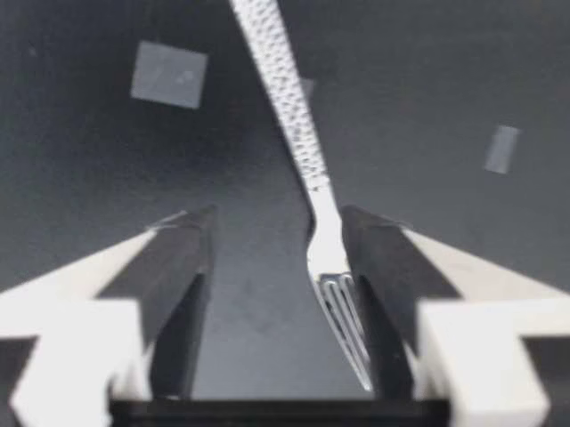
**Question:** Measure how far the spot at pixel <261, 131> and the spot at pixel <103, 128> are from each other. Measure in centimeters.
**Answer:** 5.6

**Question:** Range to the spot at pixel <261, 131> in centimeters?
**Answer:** 20.9

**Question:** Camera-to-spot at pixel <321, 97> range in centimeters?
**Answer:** 21.0

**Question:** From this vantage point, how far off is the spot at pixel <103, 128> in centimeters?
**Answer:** 19.6

